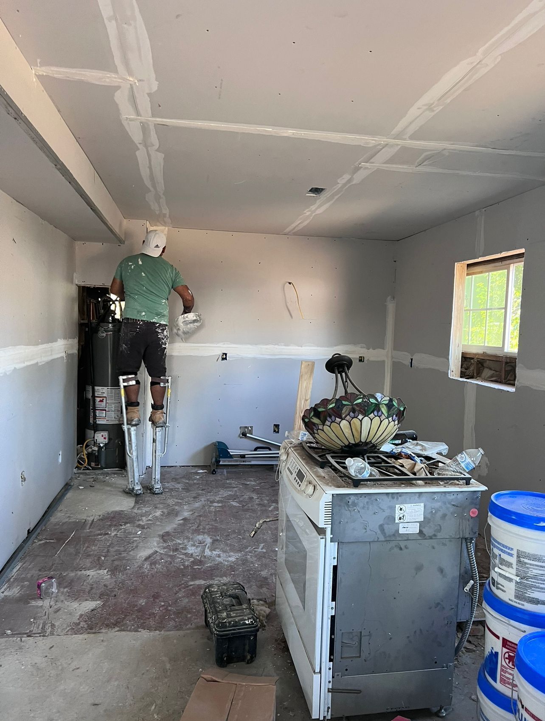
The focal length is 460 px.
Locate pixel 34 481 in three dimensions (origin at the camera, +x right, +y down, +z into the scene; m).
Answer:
(-1.57, 0.80, 3.05)

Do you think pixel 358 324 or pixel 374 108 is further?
pixel 358 324

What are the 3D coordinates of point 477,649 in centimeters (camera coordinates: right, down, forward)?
(92, 130, 208)

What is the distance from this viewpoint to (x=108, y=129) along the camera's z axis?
2.16 m

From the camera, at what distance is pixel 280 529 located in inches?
82.2

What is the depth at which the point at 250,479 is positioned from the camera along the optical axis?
172 inches

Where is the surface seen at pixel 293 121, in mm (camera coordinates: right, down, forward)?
(94, -1049, 2029)

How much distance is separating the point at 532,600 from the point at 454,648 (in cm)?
44

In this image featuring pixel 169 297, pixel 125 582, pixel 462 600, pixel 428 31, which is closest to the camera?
pixel 428 31

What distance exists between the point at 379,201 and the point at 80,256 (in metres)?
2.65

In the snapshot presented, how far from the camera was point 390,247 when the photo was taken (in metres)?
4.91

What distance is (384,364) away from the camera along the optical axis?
4.99m

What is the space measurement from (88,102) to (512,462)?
3.08 metres

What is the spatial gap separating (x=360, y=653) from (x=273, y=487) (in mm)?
2614

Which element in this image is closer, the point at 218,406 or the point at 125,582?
the point at 125,582

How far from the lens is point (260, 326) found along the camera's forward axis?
15.6ft

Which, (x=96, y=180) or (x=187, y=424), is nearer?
(x=96, y=180)

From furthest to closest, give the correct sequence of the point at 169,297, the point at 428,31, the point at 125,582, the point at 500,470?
1. the point at 169,297
2. the point at 500,470
3. the point at 125,582
4. the point at 428,31

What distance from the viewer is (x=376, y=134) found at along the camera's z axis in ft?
7.05

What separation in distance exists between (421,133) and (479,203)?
1.37 meters

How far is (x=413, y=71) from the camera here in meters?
1.60

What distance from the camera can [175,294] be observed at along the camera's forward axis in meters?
4.53

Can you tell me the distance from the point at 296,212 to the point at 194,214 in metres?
0.87
